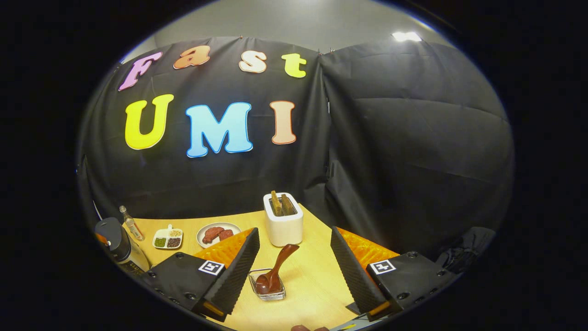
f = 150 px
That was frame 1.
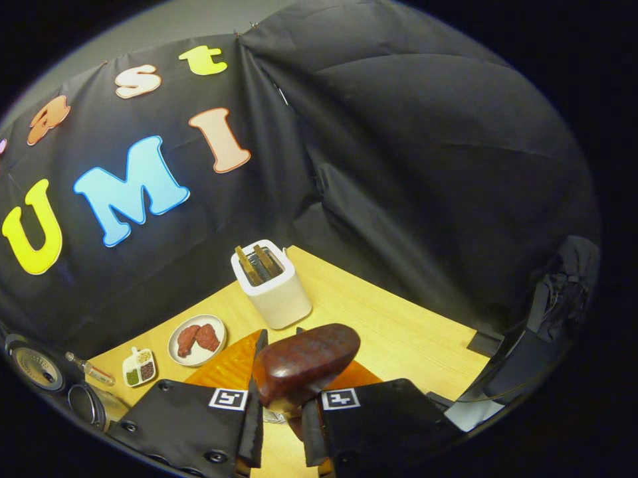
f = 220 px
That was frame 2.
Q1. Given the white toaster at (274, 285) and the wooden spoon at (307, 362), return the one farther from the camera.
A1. the white toaster

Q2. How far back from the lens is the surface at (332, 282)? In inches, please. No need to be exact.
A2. 24 in

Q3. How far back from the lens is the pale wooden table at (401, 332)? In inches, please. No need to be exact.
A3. 16 in

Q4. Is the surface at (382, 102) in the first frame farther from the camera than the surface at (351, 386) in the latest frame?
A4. yes

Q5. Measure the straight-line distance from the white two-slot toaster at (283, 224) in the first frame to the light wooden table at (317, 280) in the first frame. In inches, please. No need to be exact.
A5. 10 in

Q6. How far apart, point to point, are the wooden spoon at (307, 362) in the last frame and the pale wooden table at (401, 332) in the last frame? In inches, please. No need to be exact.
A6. 17 in

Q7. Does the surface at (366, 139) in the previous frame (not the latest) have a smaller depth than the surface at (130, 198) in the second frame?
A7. no

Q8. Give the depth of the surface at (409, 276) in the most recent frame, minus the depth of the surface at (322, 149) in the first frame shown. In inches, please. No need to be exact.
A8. -7 in

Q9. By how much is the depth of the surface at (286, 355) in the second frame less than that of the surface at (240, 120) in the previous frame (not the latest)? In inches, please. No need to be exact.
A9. 27 in

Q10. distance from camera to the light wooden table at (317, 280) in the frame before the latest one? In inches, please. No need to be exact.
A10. 13 in

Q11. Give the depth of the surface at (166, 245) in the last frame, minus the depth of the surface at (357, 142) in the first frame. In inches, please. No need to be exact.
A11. -10 in

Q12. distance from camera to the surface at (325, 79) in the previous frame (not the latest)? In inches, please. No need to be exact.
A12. 39 in

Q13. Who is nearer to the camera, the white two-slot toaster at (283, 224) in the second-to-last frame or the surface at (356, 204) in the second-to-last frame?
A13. the white two-slot toaster at (283, 224) in the second-to-last frame

